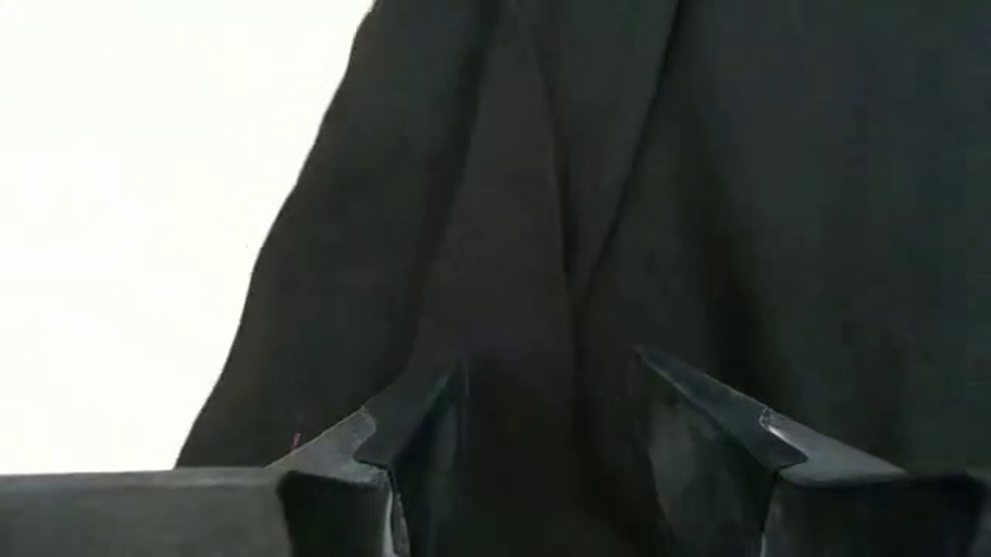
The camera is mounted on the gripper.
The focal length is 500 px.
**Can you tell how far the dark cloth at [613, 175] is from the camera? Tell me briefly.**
I'd estimate 14.1 cm.

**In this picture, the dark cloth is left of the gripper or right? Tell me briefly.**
The dark cloth? right.

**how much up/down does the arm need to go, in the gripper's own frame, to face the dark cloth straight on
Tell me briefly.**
Target offset 3.6 cm up.

